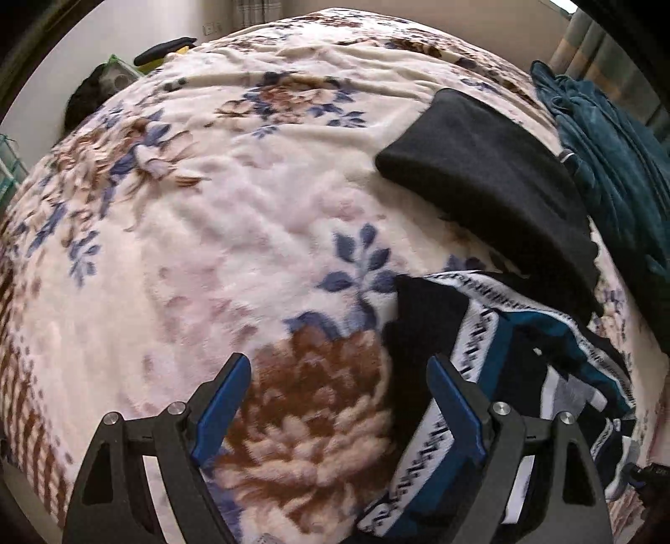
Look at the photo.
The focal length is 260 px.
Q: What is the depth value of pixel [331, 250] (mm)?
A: 194 millimetres
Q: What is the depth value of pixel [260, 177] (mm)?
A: 210 millimetres
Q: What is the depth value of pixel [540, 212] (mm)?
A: 186 millimetres
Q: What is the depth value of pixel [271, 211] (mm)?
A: 199 millimetres
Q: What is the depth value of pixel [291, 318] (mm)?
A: 169 millimetres
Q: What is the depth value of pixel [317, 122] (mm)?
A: 253 millimetres
